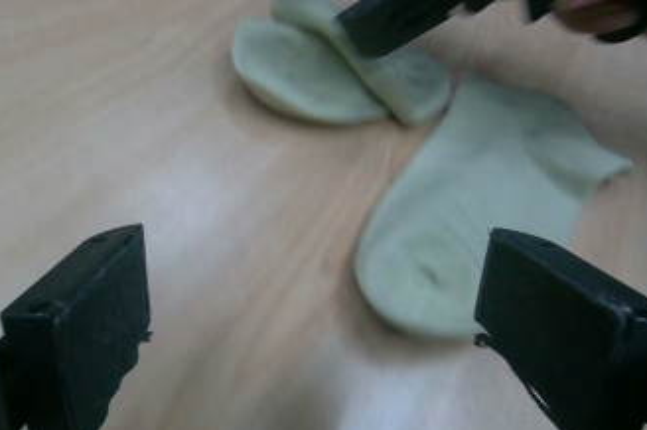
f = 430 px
Need depth of the sock @ column 296, row 73 from the camera. A rough figure will do.
=> About 202 mm
In the real world, how long is the sock @ column 296, row 73? A rough figure will do.
=> About 77 mm
